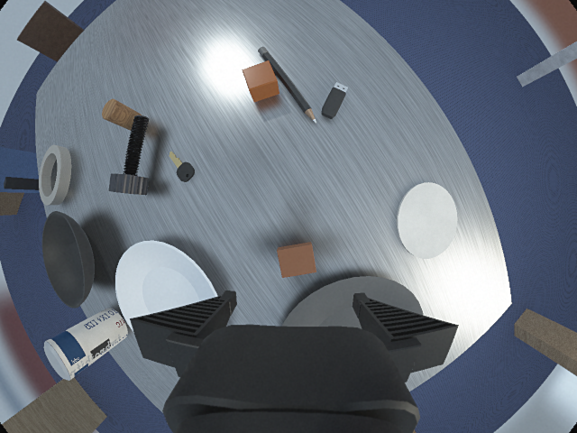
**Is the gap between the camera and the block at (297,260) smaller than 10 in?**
Yes.

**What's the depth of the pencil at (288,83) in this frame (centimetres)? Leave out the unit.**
20.4

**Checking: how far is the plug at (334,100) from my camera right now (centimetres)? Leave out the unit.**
20.3

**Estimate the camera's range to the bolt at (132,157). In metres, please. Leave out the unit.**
0.195

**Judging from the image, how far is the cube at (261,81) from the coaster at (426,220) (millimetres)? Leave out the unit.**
225

